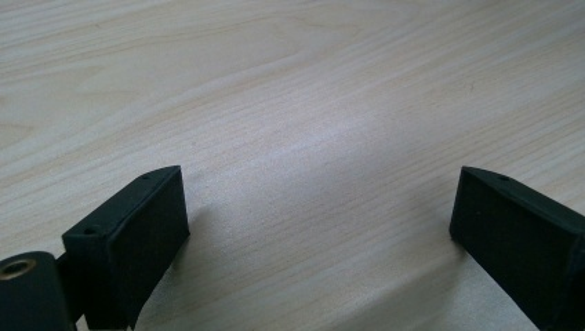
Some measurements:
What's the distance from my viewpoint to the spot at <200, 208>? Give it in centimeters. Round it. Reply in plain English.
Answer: From where the picture was taken, the spot at <200, 208> is about 11 centimetres away.
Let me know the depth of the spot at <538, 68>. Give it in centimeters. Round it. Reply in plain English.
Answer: The spot at <538, 68> lies at roughly 15 centimetres from the camera.
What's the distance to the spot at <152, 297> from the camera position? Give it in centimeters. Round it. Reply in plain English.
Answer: The spot at <152, 297> lies at roughly 10 centimetres from the camera.
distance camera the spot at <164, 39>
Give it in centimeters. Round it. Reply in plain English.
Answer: The spot at <164, 39> has a depth from the camera of 16 centimetres.
